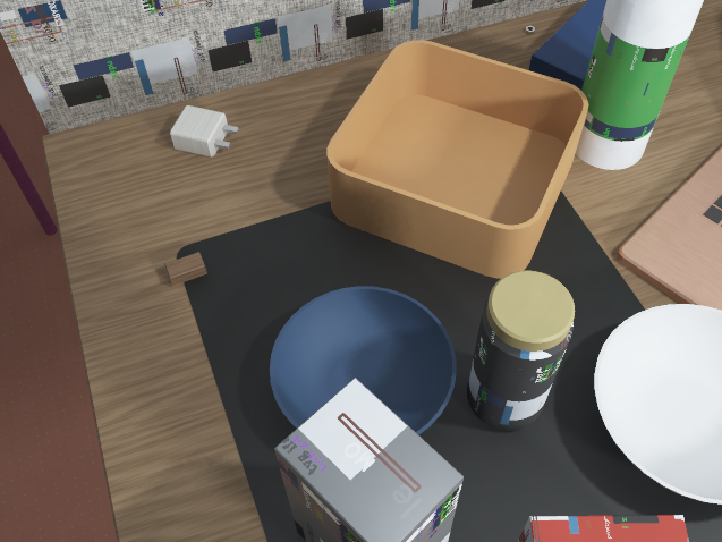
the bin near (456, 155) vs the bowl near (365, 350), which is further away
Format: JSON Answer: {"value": "bin"}
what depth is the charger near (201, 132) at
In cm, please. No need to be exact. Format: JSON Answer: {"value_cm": 78}
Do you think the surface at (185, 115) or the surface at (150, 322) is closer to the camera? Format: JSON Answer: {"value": "surface at (150, 322)"}
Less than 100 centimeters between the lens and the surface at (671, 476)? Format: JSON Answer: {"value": true}
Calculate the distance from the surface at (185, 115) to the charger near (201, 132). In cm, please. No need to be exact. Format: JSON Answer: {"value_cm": 3}
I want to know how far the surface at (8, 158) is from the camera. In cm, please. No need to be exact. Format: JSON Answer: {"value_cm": 166}
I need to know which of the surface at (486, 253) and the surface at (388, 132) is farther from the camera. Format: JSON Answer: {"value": "surface at (388, 132)"}
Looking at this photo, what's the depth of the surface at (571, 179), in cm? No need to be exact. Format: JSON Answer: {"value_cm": 77}
